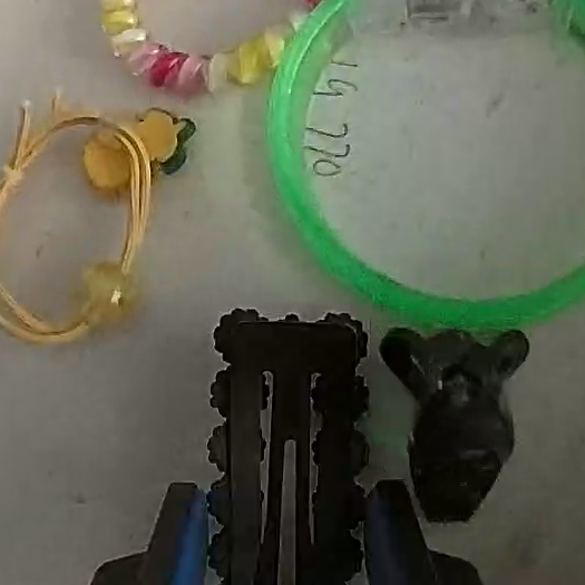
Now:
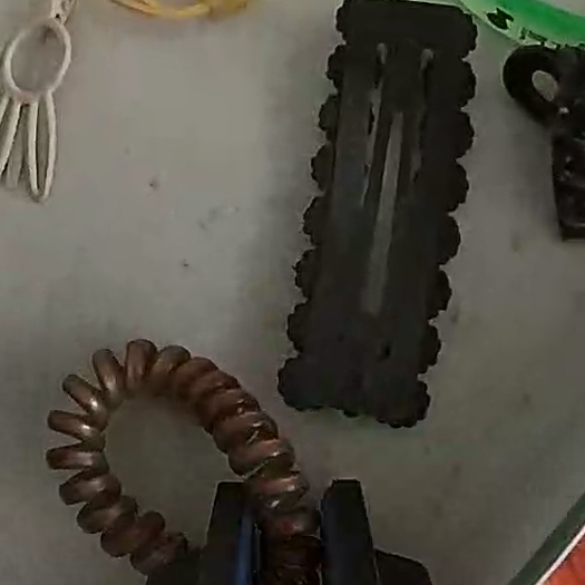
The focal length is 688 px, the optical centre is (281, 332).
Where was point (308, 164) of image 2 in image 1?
[211, 482]
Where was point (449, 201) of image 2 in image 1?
[348, 517]
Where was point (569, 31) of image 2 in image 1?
[457, 320]
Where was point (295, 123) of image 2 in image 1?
[194, 440]
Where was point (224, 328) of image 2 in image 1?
out of view
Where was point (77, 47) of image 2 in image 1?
out of view
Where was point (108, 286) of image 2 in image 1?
out of view
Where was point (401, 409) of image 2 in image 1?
out of view
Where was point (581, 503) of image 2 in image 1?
out of view
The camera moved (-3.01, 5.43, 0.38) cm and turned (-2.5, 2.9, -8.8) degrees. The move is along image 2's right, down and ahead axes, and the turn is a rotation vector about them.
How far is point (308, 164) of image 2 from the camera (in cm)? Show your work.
Same point in image 1: (211, 482)
Lens distortion: small
With the camera's turn undone = (211, 482) rotated by (2.5, -2.9, 8.8) degrees = (157, 437)
Parallax in y = 437 - 164 = 273 px
Pixels from centre = 437 - 332 = 105 px
Depth = (focal length * move down - pixels from centre * move ahead) / parallax = (688 * 5.43 - 105 * 0.38) / 273 = (3735.84 - 39.9) / 273 = 3695.94 / 273 = 13.5 cm
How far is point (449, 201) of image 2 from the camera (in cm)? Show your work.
Same point in image 1: (348, 517)
Lens distortion: too large to triangulate
Depth by eye ≈ 12.2 cm
